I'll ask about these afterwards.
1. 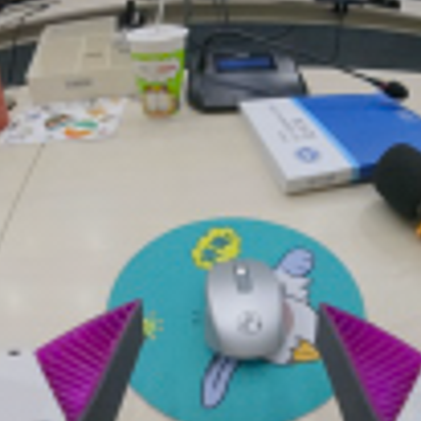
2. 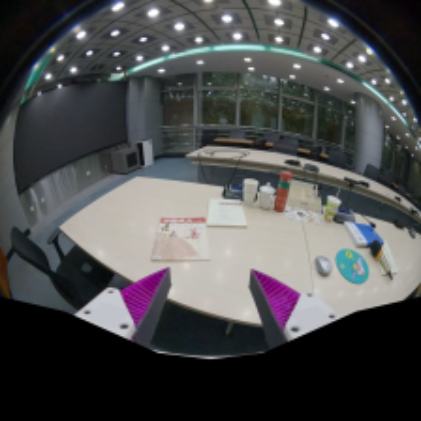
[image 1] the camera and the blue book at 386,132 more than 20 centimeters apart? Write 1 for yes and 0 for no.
1
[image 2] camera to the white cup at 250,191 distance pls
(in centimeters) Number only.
85.9
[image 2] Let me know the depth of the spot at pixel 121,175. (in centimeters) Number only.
391.9
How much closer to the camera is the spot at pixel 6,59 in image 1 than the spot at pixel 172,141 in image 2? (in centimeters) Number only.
362.5
